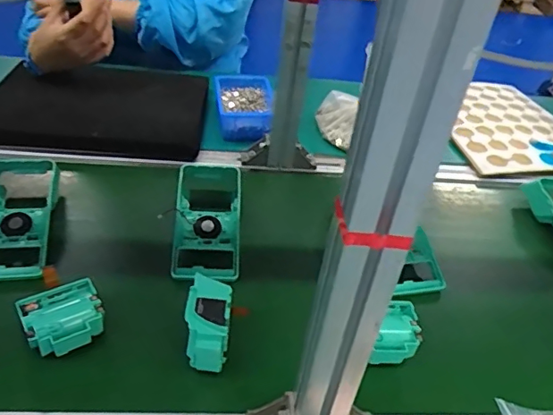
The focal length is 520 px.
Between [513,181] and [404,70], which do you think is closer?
[404,70]

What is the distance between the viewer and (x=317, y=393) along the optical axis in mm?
415

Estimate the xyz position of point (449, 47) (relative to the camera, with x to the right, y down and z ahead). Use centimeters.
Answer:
(7.9, -7.3, 24.0)

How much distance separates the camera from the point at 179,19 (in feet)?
3.419

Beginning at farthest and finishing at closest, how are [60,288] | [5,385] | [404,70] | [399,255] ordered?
1. [60,288]
2. [5,385]
3. [399,255]
4. [404,70]

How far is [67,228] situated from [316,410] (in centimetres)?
43.7

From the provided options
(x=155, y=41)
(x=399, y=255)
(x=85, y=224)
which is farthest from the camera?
(x=155, y=41)

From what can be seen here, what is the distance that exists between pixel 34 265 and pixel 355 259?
0.444m

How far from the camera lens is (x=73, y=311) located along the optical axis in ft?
1.776

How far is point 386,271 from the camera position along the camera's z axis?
331mm

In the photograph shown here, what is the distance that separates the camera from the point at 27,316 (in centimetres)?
52.5

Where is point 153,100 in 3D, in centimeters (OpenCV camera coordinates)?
(-21.6, -18.7, 91.0)

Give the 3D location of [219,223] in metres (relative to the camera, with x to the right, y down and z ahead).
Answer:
(-0.076, 0.021, 0.688)

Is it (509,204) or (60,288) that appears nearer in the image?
(60,288)

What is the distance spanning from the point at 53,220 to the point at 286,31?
0.402 metres

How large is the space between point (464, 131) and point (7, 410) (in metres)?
0.814

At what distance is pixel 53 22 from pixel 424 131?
2.753 feet

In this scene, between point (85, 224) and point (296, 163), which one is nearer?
point (85, 224)

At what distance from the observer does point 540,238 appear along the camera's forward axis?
0.760m

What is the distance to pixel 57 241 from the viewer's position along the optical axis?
679 millimetres

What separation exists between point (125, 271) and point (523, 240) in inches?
21.83

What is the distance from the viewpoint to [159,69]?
1119 millimetres

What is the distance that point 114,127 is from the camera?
0.889 meters
